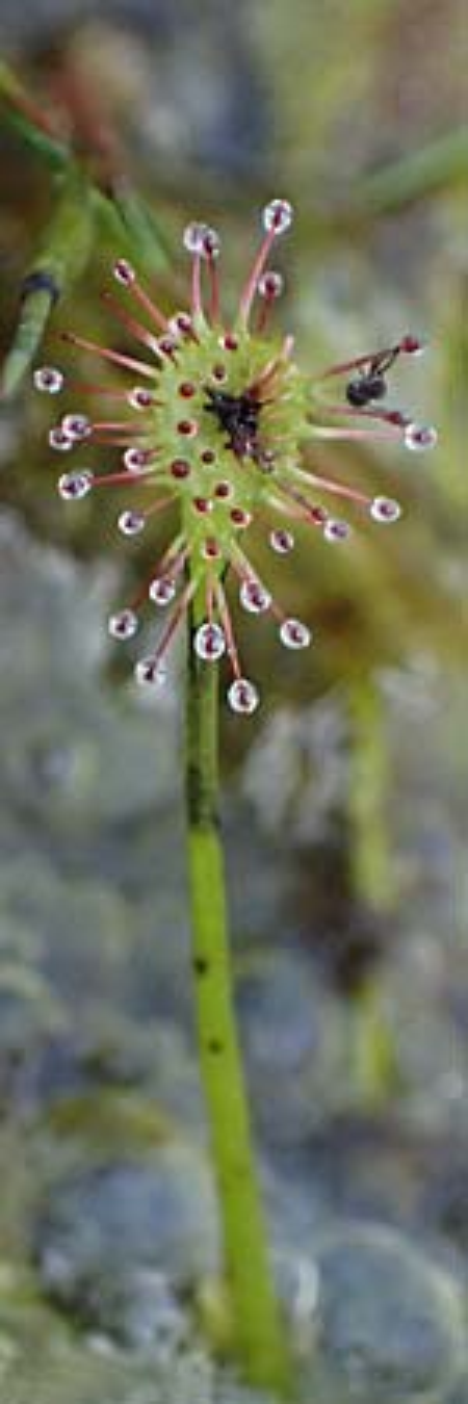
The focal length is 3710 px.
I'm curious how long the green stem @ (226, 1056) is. roughly 0.8 inches
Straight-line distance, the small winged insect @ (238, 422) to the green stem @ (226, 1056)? roughly 0.7 inches
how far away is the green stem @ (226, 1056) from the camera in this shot roughly 3.7 inches
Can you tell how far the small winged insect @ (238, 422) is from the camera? roughly 3.3 inches
